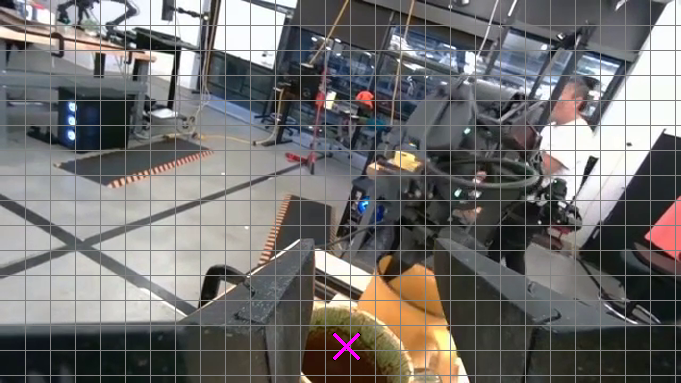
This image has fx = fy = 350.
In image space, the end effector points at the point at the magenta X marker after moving down.
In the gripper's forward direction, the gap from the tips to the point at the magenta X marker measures 5.9 inches.
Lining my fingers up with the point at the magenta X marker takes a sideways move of 0.3 inches to the left.
